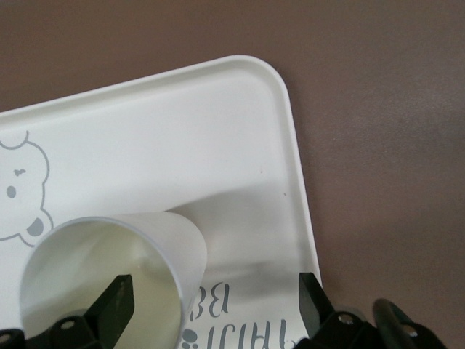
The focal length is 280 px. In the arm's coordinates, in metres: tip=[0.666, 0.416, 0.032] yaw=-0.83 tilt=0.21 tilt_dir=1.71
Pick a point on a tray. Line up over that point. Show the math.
Tray: pixel (194, 141)
Going straight down, the gripper lands at: (215, 278)
Error right in the picture ≈ -0.021 m
Error up in the picture ≈ 0.083 m
Picture right, in the arm's axes = (cos(yaw), sin(yaw)) = (cos(-0.83), sin(-0.83)) = (0.675, -0.738)
Picture up, in the arm's axes = (-sin(yaw), cos(yaw)) = (0.738, 0.675)
Move = error right · picture right + error up · picture up = -0.021 · (0.675, -0.738) + 0.083 · (0.738, 0.675) = (0.047, 0.072) m
New position = tip + move = (0.666, 0.416) + (0.047, 0.072) = (0.713, 0.488) m
Distance to move = √(0.047² + 0.072²) = 0.086 m
Lined up before moving (within 0.02 m)? 0.086 ≥ 0.02, so no
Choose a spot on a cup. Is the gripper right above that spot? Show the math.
Cup: pixel (157, 247)
Going straight down, the gripper lands at: (215, 278)
Error right in the picture ≈ -0.015 m
Error up in the picture ≈ 0.028 m
Picture right, in the arm's axes = (cos(yaw), sin(yaw)) = (cos(-0.83), sin(-0.83)) = (0.675, -0.738)
Picture up, in the arm's axes = (-sin(yaw), cos(yaw)) = (0.738, 0.675)
Move = error right · picture right + error up · picture up = -0.015 · (0.675, -0.738) + 0.028 · (0.738, 0.675) = (0.011, 0.030) m
New position = tip + move = (0.666, 0.416) + (0.011, 0.030) = (0.677, 0.446) m
Distance to move = √(0.011² + 0.030²) = 0.032 m
Lined up (within 0.02 m)? 0.032 ≥ 0.02, so no
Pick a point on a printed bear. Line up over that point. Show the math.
Printed bear: pixel (25, 219)
Going straight down, the gripper lands at: (215, 278)
Error right in the picture ≈ -0.160 m
Error up in the picture ≈ 0.027 m
Picture right, in the arm's axes = (cos(yaw), sin(yaw)) = (cos(-0.83), sin(-0.83)) = (0.675, -0.738)
Picture up, in the arm's axes = (-sin(yaw), cos(yaw)) = (0.738, 0.675)
Move = error right · picture right + error up · picture up = -0.160 · (0.675, -0.738) + 0.027 · (0.738, 0.675) = (-0.088, 0.136) m
New position = tip + move = (0.666, 0.416) + (-0.088, 0.136) = (0.578, 0.552) m
Distance to move = √((-0.088)² + 0.136²) = 0.162 m
Lined up before moving (within 0.02 m)? 0.162 ≥ 0.02, so no
